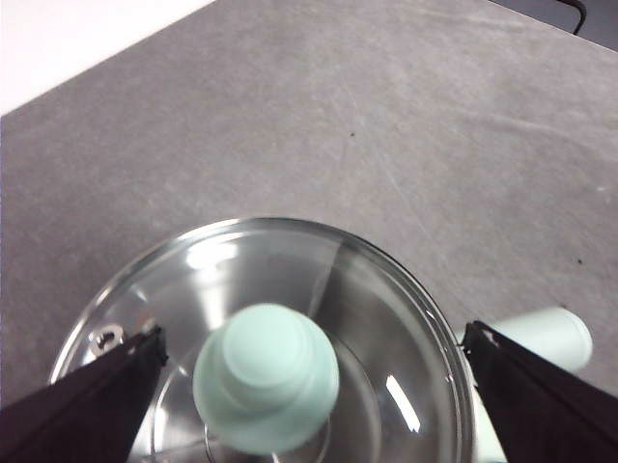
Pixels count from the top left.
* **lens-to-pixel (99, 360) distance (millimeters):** 100
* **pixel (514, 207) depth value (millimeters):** 418
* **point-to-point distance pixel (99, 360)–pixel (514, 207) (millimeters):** 400
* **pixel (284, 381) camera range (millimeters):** 133
